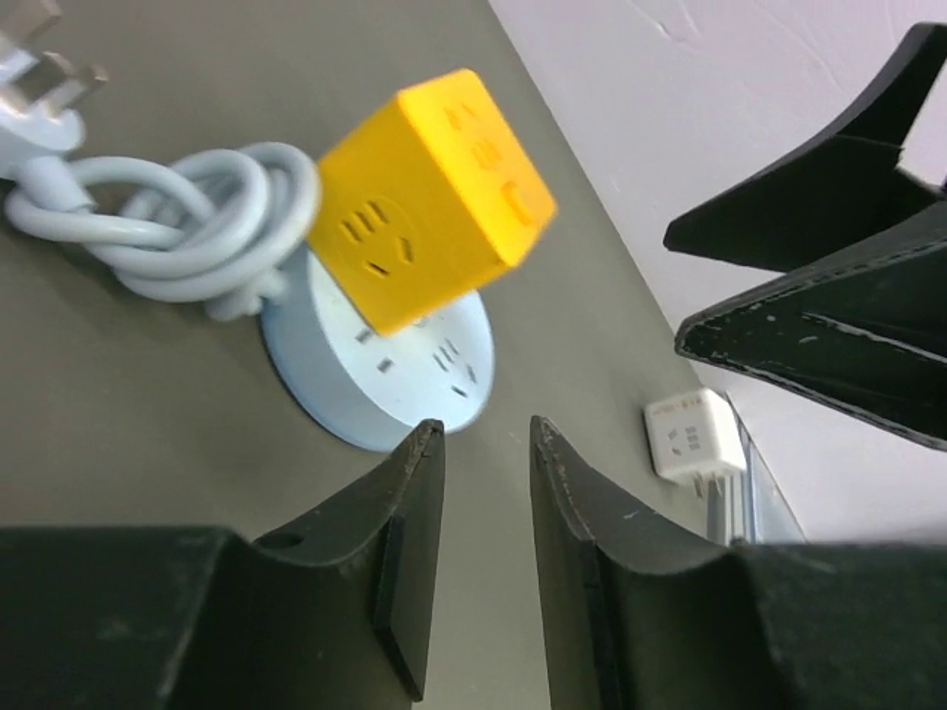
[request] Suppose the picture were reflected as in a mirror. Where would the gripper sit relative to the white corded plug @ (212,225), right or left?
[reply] Left.
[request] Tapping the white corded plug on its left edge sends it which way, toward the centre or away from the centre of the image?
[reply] Toward the centre.
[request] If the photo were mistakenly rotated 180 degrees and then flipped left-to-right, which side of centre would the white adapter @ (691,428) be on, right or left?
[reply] Right.
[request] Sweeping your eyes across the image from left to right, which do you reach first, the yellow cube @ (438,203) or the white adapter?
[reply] The yellow cube.
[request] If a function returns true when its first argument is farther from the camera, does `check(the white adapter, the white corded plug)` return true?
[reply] Yes.
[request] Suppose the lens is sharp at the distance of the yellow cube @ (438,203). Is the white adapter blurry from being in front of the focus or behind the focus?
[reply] Behind the focus.
